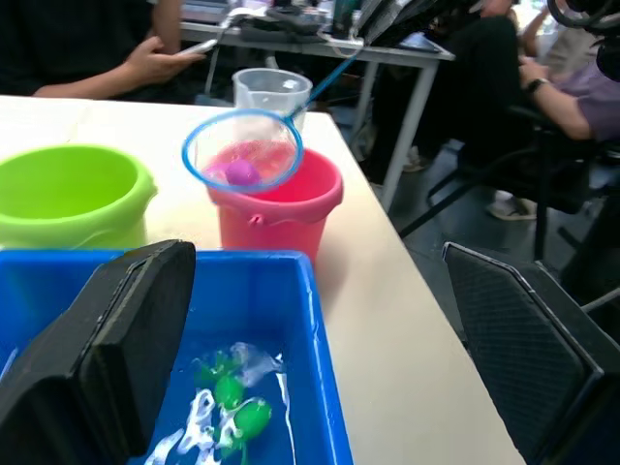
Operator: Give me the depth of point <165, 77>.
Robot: Close to 851 millimeters.
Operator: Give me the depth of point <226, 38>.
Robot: Close to 933 millimeters.
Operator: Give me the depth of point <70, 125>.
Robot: Close to 569 millimeters.
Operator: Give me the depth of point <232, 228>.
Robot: Close to 279 millimeters.
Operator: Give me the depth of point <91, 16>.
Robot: Close to 852 millimeters.
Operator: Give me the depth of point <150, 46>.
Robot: Close to 830 millimeters.
